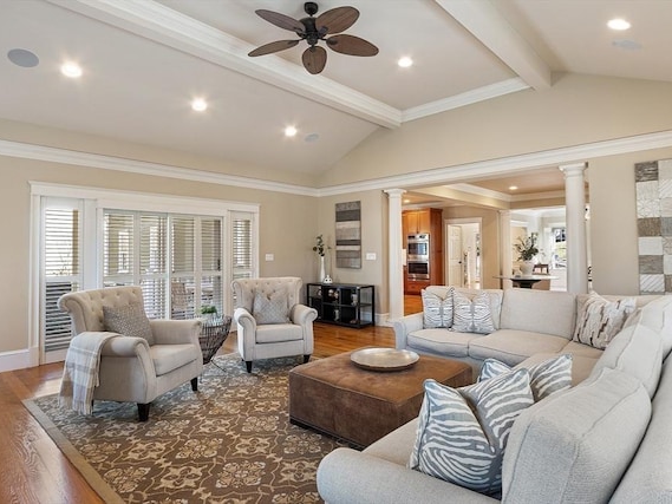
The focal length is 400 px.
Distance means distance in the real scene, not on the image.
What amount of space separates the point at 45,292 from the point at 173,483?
3627mm

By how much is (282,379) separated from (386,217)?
357 centimetres

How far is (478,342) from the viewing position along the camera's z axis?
11.4ft

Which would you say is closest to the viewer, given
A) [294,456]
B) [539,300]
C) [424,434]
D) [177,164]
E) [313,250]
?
[424,434]

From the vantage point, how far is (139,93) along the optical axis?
4555 mm

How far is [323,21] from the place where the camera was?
10.2 ft

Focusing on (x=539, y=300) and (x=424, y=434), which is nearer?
(x=424, y=434)

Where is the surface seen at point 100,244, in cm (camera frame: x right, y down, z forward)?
(-297, -9, 517)

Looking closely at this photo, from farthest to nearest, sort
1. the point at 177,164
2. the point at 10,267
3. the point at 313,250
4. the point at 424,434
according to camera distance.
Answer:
1. the point at 313,250
2. the point at 177,164
3. the point at 10,267
4. the point at 424,434

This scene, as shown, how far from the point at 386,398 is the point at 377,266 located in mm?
4453

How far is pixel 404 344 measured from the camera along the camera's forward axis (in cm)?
400

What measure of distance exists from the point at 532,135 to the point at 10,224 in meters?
6.14

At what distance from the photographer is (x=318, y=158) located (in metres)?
6.99

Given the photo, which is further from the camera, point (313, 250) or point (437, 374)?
point (313, 250)

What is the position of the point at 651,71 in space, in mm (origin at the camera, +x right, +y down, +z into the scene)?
(3060, -1753, 3751)

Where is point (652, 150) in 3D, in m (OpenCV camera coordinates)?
(3.35, -1.07, 4.09)

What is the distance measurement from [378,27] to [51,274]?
4587mm

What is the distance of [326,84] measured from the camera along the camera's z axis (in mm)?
4886

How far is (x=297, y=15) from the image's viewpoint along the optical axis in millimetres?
3564

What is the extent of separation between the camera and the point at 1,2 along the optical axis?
3216 mm

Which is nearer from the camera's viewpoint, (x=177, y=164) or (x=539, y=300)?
(x=539, y=300)

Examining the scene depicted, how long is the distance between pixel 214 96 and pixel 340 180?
2855 millimetres

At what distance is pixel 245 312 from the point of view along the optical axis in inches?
171
